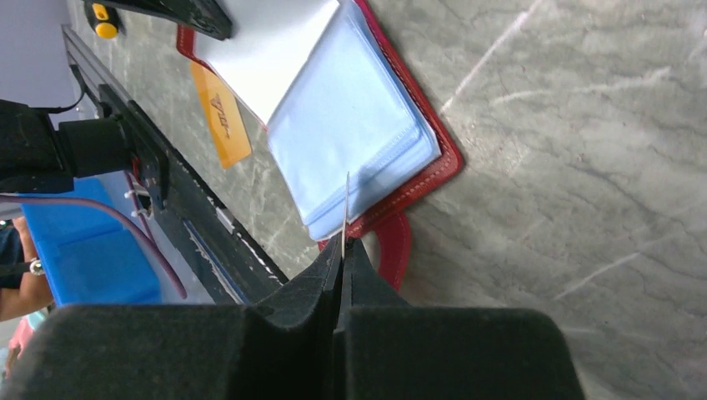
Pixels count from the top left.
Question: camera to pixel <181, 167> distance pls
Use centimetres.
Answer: 35.0 centimetres

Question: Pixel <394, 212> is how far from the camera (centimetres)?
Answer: 16.2 centimetres

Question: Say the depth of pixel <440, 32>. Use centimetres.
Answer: 13.0 centimetres

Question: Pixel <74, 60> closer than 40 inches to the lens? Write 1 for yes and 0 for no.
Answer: 1

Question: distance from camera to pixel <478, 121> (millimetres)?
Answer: 128 millimetres

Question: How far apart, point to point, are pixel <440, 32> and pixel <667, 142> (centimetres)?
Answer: 7.7 centimetres

